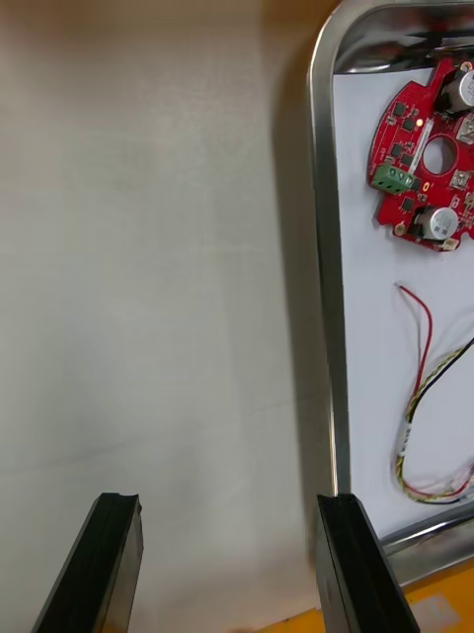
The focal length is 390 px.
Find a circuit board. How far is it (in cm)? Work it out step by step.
Pixel: (402, 136)
Endpoints: (421, 85), (421, 244)
Apparent size = 244 - 85 = 159 px
Real size ≈ 7.9 cm
Depth = focal length * real size / apparent size = 390 * 7.9 / 159 = 19.4 cm
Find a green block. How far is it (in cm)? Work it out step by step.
Pixel: (387, 179)
Endpoints: (375, 173), (410, 188)
Apparent size = sqrt((410 - 375)^2 + (188 - 173)^2) = 38 px
Real size ≈ 1.9 cm
Depth = focal length * real size / apparent size = 390 * 1.9 / 38 = 19.5 cm
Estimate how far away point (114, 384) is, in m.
0.197
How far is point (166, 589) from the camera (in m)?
0.243
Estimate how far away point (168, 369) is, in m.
0.202
